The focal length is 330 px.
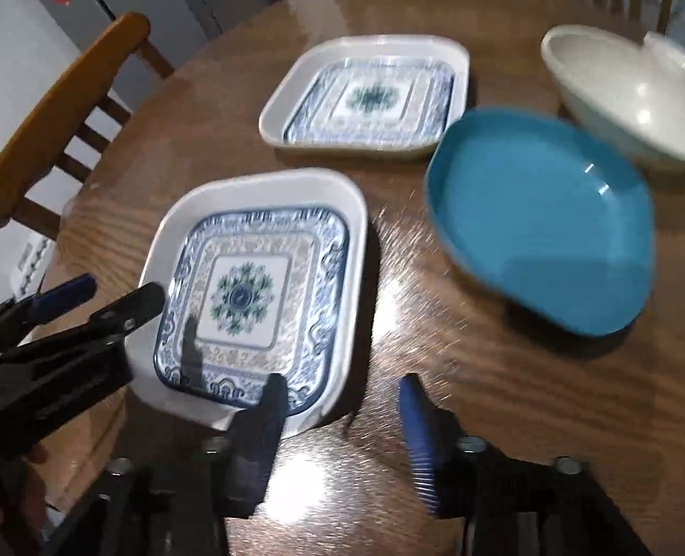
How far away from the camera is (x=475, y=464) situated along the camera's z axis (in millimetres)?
69

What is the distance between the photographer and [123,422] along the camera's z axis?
17.3cm

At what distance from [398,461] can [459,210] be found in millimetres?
129

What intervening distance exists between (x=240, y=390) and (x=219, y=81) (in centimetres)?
34.9

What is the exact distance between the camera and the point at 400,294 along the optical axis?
164 mm

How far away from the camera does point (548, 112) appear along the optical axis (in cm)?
19.1

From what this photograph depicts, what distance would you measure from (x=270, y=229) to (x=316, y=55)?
0.609 ft

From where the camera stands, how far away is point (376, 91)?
232 millimetres

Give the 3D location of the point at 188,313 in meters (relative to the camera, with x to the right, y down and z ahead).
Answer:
(-0.096, 0.021, 0.191)

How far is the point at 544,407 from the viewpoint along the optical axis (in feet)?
0.403

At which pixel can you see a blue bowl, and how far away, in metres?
(536, 218), 0.157 metres

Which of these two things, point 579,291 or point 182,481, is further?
point 579,291

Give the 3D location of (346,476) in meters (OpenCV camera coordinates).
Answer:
(0.002, 0.091, 0.133)

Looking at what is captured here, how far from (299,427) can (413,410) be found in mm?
59

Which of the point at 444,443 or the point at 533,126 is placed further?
the point at 533,126

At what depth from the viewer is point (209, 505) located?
0.055 m

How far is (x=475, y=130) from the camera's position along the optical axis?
176 mm

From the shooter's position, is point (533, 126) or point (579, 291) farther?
point (533, 126)
